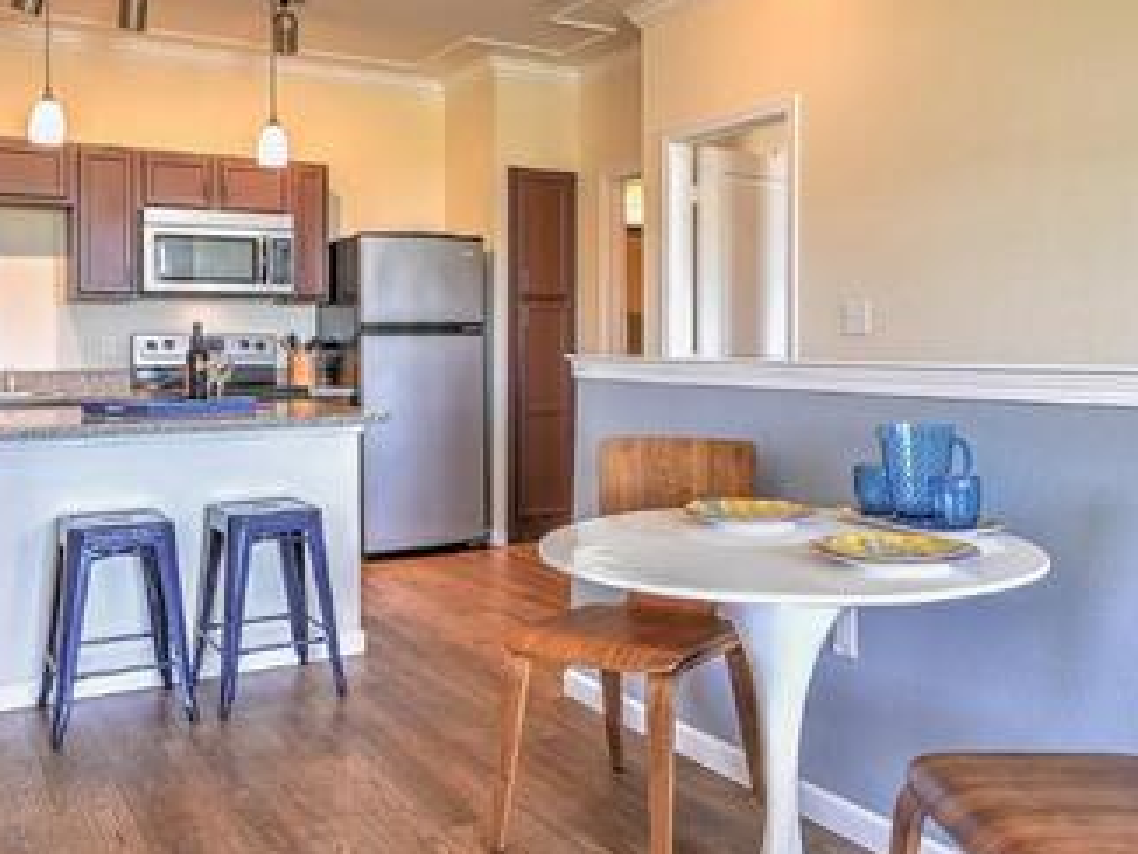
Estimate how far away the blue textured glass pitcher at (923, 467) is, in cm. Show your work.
Edges: (928, 421), (928, 521)
True size: about 20.5 cm
Size in the image = 521 - 421 = 100 px
Focal length: about 1100 px
Distance = focal length * true size / size in the image = 1100 * 20.5 / 100 = 225.5 cm
